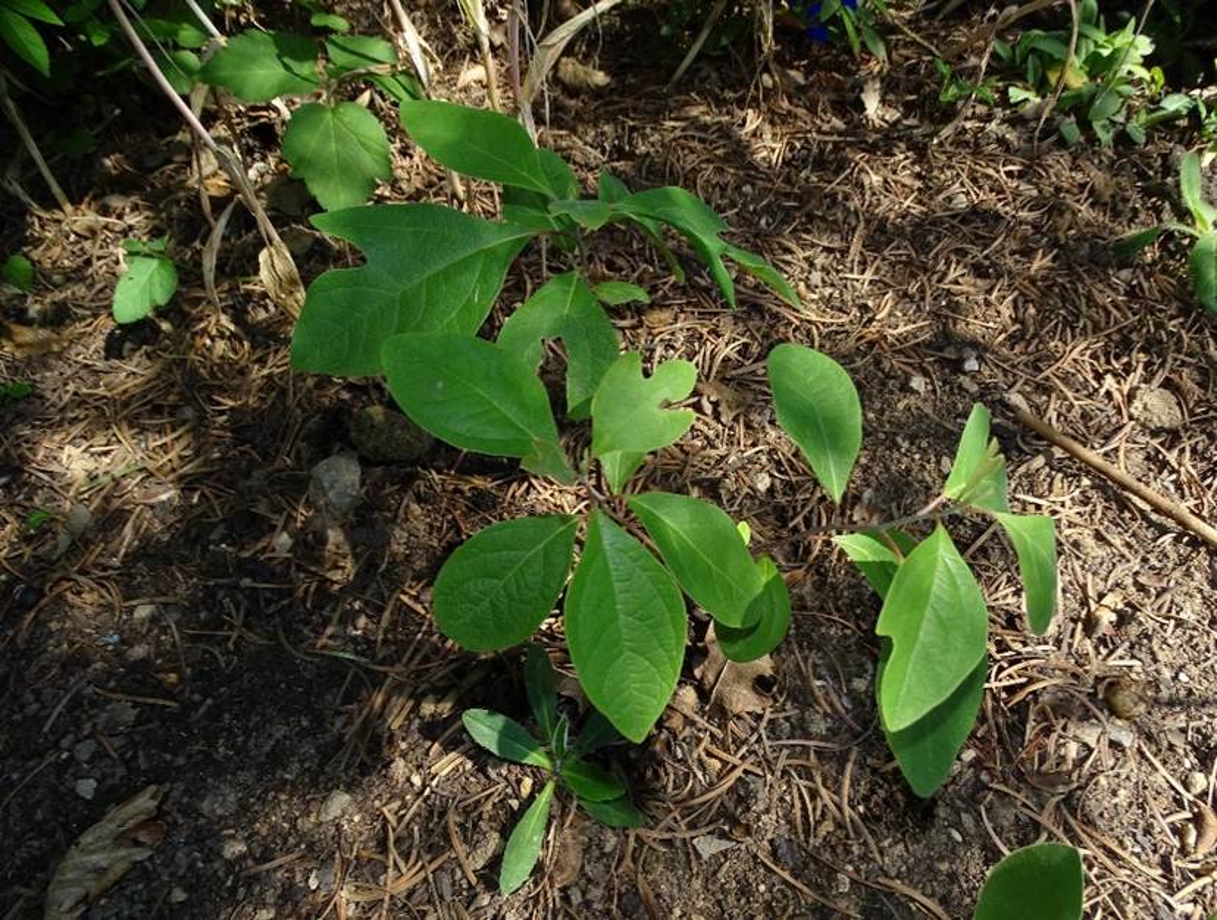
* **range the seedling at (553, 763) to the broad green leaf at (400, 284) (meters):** 0.249
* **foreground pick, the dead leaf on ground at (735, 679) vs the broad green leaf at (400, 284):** broad green leaf
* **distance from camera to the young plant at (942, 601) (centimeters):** 48.2
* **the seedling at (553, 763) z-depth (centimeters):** 57.0
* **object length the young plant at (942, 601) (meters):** 0.169
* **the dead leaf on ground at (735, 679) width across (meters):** 0.038
